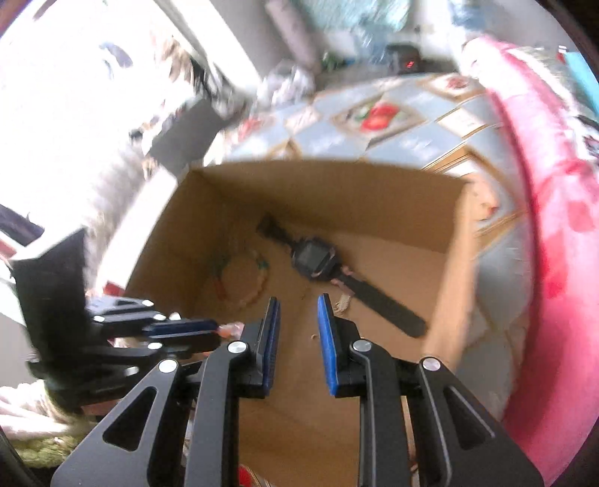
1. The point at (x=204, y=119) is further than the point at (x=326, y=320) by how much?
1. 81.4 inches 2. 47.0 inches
2.
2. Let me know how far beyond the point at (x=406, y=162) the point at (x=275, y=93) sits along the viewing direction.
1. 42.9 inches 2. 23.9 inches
1.
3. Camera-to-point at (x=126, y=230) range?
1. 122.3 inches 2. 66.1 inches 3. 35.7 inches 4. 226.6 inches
2.
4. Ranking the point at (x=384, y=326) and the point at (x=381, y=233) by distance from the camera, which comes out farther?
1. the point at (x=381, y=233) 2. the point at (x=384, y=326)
1.
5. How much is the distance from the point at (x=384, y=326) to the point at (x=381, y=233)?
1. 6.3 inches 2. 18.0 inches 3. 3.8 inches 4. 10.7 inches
3.
